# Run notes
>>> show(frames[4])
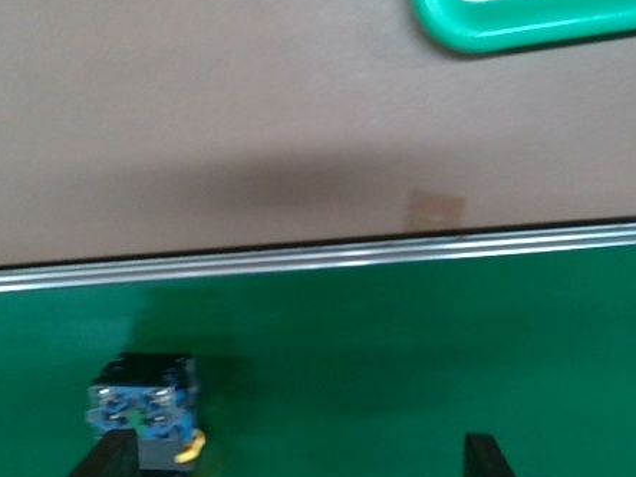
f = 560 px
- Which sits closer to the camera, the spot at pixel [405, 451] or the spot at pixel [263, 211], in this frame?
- The spot at pixel [405, 451]
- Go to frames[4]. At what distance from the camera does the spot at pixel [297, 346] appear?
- 23.8 cm
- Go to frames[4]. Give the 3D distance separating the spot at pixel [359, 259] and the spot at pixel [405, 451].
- 9.1 cm
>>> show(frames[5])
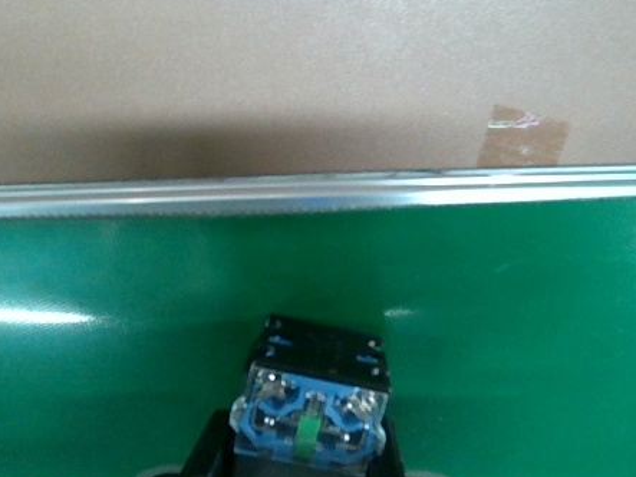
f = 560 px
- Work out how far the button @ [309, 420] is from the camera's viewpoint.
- 12.8 cm
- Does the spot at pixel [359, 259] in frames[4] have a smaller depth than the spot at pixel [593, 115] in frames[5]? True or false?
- False
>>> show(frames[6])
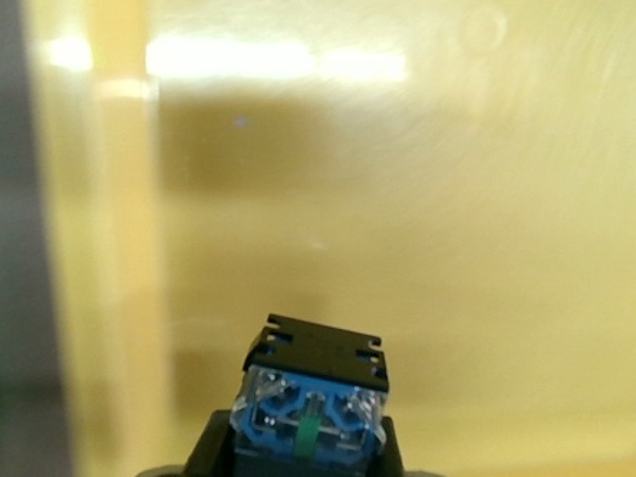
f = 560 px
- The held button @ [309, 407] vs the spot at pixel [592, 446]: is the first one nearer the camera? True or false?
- True
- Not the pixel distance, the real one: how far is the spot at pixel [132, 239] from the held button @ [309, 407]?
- 9.2 cm
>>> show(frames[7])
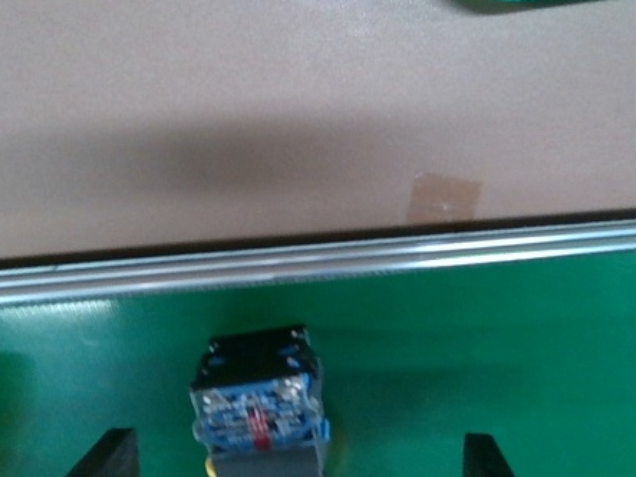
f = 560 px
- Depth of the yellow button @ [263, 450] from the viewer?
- 19.5 cm
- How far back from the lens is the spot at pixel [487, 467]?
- 12.5 cm
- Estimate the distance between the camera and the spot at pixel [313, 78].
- 22.4 cm
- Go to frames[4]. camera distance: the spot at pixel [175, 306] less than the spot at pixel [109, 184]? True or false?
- True
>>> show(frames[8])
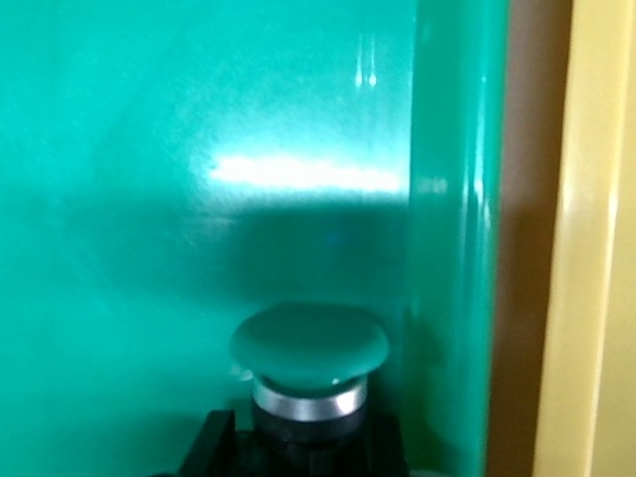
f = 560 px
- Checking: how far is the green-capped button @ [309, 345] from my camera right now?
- 14.0 cm
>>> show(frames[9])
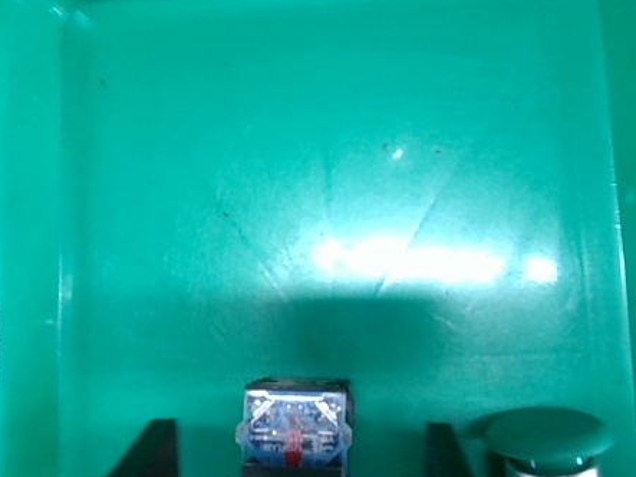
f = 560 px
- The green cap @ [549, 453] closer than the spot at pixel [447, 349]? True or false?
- True
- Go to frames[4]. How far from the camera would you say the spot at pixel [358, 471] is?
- 25.0 cm
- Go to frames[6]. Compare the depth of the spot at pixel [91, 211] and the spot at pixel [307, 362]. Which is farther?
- The spot at pixel [91, 211]
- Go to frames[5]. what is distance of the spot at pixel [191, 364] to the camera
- 15.9 cm
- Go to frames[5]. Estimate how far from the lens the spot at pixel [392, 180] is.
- 14.6 cm
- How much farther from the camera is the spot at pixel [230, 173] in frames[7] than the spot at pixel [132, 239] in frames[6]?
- 5.1 cm
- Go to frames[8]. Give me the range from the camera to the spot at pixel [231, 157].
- 16.5 cm
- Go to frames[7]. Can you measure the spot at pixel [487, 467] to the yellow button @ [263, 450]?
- 9.3 cm
